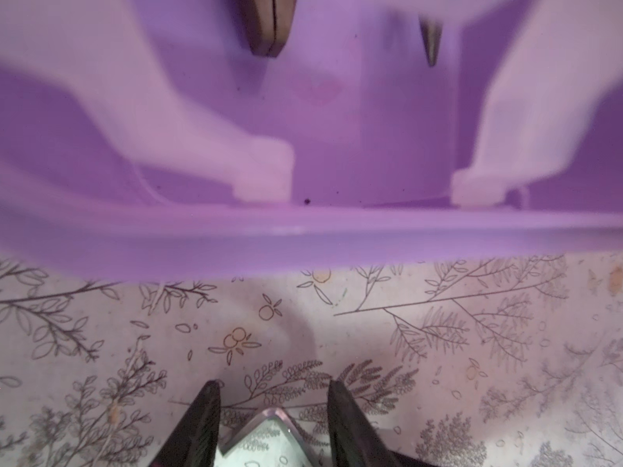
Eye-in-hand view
The spot at (344, 333) from the spot at (268, 99), distance?
1. 265mm
2. 133mm
3. 188mm
4. 94mm
Answer:
4
Depth to the spot at (362, 132), please.
1. 113mm
2. 58mm
Answer:
1
I want to know how far the spot at (344, 333) is from the camera.
1. 205mm
2. 117mm
Answer:
2
